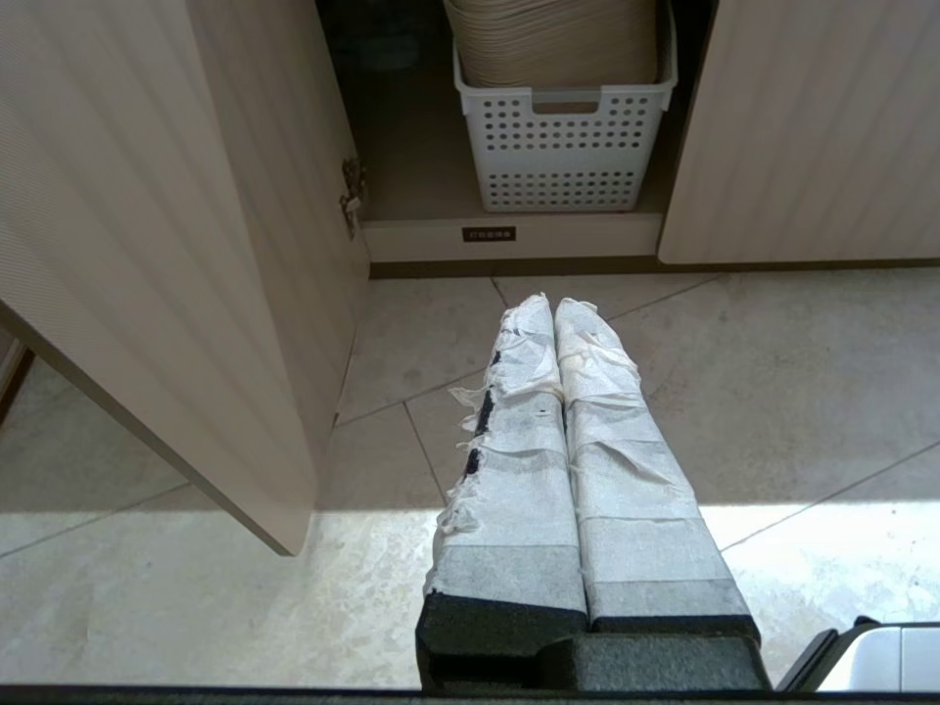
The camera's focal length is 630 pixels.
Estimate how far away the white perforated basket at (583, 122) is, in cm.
76.6
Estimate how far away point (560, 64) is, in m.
0.730
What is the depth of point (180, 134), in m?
0.436
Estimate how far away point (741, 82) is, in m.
0.636
